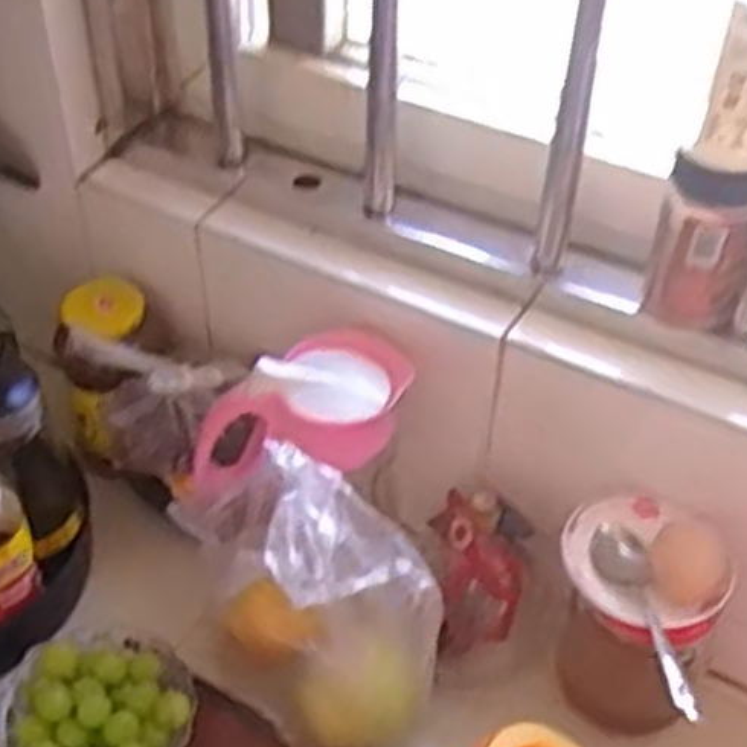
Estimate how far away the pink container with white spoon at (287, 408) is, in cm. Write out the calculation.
Edge pixels: (203, 418), (411, 385)
True size across the line of sight ≈ 15.1 cm
Apparent size = √((411 − 203)² + (418 − 385)²) = 211 px
Focal length ≈ 1110 px
Depth = focal length × true size / apparent size = 1110 × 15.1 / 211 = 79.4 cm
